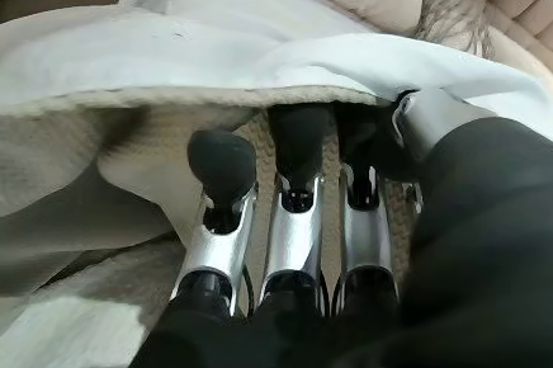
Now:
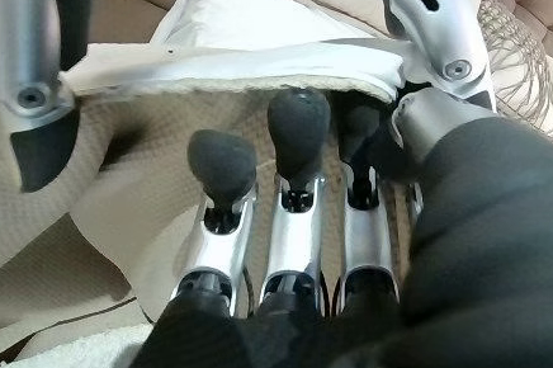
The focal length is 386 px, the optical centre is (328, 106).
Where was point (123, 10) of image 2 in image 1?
out of view
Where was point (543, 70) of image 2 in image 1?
[485, 37]
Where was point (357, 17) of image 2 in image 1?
out of view
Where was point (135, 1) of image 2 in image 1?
out of view
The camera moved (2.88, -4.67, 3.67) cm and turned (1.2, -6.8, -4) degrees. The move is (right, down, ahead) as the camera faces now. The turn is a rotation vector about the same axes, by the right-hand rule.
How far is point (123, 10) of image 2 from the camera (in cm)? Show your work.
Same point in image 1: out of view, so can't triangulate
Depth: about 70.9 cm
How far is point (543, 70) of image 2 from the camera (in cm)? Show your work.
Same point in image 1: (485, 37)
Lens distortion: small
Without the rotation = (485, 37) rotated by (-1.2, 6.8, 4) degrees = (545, 55)
Disparity in y = 55 - 70 = -15 px
Pixels from centre = 55 - 106 = -51 px
Depth = (focal length * move down - pixels from centre * move ahead) / disparity = (386 * (-4.67) - (-51) * 3.67) / (-15) = (-1802.62 - (-187.17)) / (-15) = -1615.45 / (-15) = 107.7 cm
